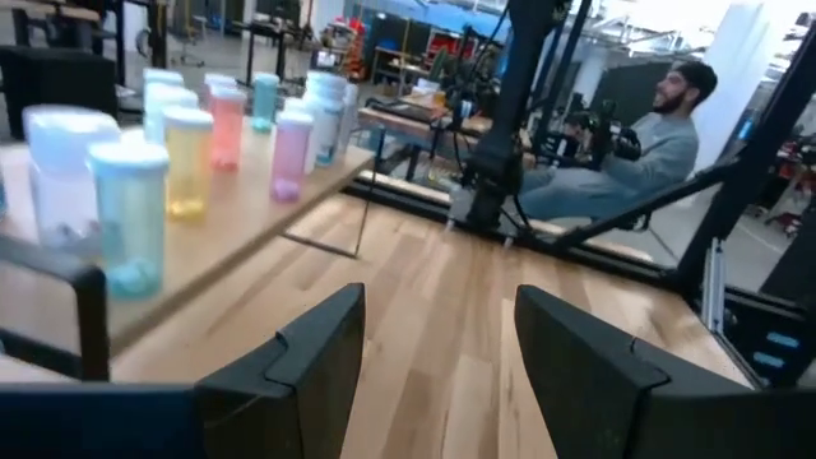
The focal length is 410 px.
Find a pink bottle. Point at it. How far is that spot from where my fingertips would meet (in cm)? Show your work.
Where the fingertips would meet: pixel (449, 305), depth ≈ 11.0 cm
Pink bottle: pixel (296, 123), depth ≈ 28.4 cm
Forward = object depth − fingertip depth = 28.4 − 11.0 = 17.4 cm
Right of the fingertips ≈ -8.9 cm
Down from the fingertips ≈ -9.5 cm
Straight-line distance = √(forward² + right² + down²) = √(17.4² + (-8.9)² + (-9.5)²) = 21.7 cm
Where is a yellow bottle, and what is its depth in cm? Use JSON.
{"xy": [188, 121], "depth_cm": 22.2}
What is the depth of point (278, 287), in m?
0.458
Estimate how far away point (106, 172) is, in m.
0.147
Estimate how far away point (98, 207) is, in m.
0.154
